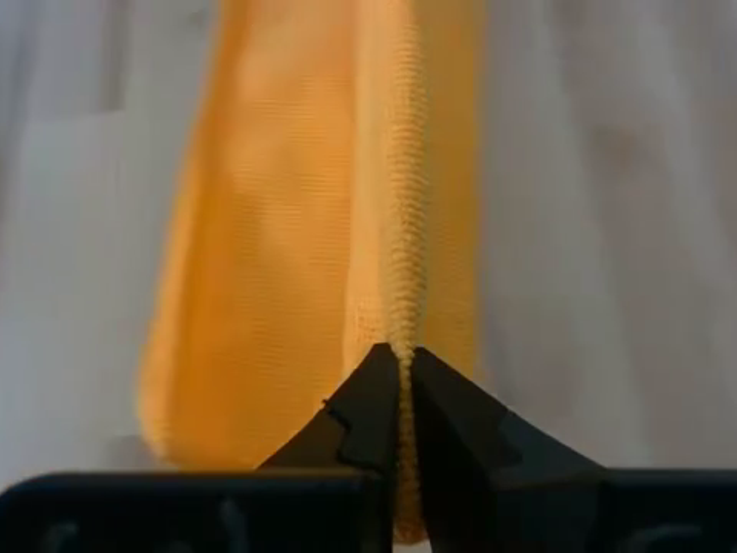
The spot at pixel column 614, row 96 sits 19 centimeters from the camera.
Between the spot at pixel column 412, row 455 and the spot at pixel column 251, row 467, the nearer to the camera turns out to be the spot at pixel column 412, row 455.
In camera coordinates, the spot at pixel column 594, row 341 has a depth of 17 centimeters.
The camera's distance to the spot at pixel column 570, row 433 comes out to 16 centimeters.
The spot at pixel column 596, row 295 has a depth from the camera of 17 centimeters.
In camera coordinates, the spot at pixel column 716, row 146 has a depth of 19 centimeters.
The distance separating the spot at pixel column 412, row 455 and the spot at pixel column 716, row 146 is roughly 18 centimeters.
